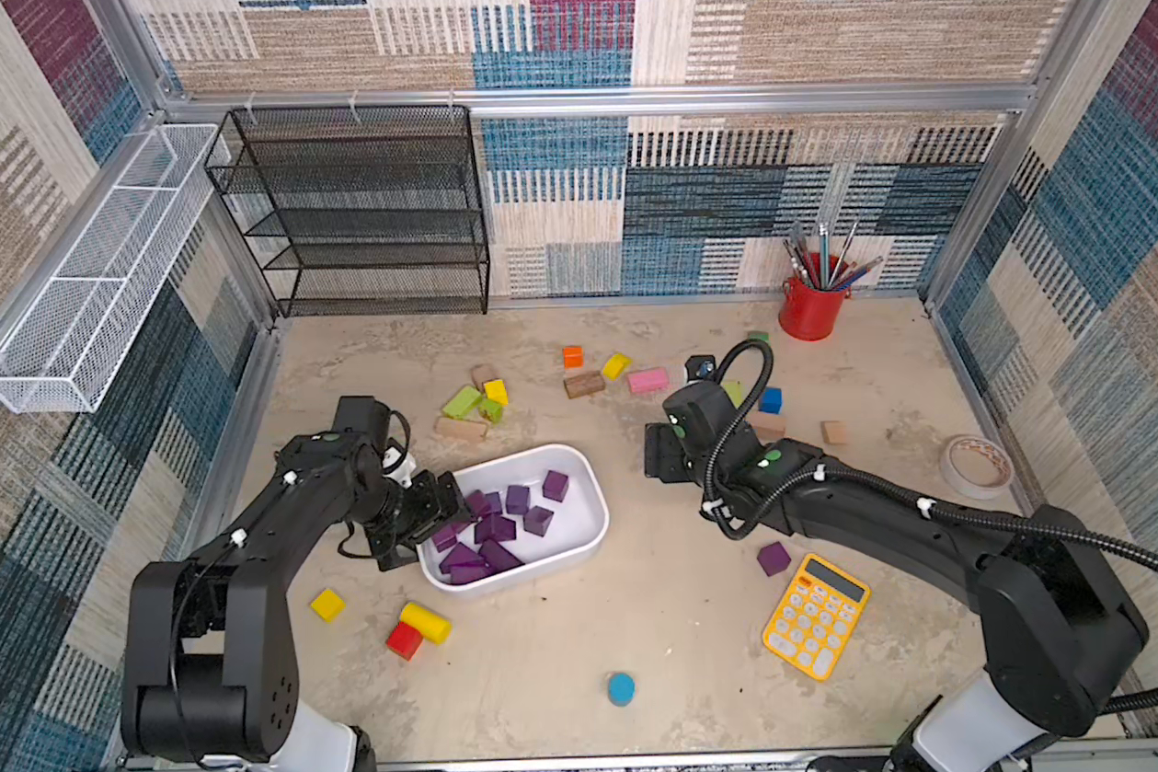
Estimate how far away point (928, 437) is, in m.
1.050
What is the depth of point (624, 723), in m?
0.814
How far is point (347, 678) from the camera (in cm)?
84.5
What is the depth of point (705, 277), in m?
1.248
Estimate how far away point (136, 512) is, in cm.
89.9
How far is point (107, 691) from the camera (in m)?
0.844
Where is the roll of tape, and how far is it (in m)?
(963, 486), 0.978 m
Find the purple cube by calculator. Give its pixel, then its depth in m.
(774, 558), 0.914 m
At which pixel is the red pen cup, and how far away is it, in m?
(806, 313), 1.159 m
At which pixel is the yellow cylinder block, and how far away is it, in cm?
(429, 625), 86.0 cm
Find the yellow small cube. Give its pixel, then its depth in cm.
(328, 604), 89.0 cm
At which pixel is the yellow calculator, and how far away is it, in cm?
(818, 617), 86.8 cm
